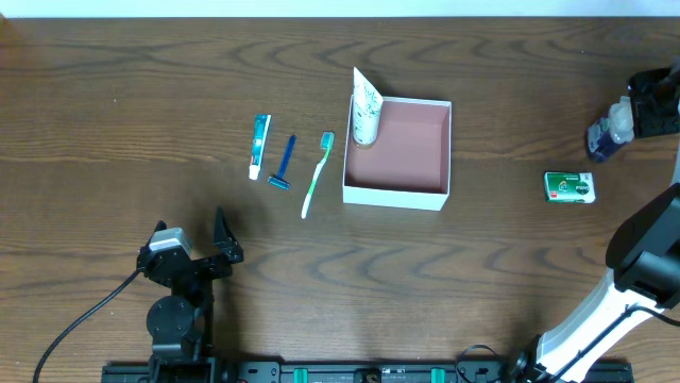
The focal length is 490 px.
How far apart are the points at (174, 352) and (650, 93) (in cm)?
75.9
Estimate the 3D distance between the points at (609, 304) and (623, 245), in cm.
7.9
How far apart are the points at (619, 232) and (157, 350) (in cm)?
55.9
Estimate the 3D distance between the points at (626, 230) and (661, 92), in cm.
26.7
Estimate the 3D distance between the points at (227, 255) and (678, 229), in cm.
56.0
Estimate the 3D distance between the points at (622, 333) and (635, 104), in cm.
38.1
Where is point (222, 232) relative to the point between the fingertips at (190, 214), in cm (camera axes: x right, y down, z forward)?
6.3, 2.4, -5.3
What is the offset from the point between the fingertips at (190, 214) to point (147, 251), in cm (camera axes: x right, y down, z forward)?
-4.9, 5.2, -4.9
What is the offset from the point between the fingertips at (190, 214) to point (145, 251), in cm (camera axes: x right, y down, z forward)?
-5.2, 5.2, -4.8
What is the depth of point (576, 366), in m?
0.643
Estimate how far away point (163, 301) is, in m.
0.599
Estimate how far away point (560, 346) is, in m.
0.643
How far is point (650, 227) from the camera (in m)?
0.494
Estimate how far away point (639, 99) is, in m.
0.757
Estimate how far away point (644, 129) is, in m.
0.754
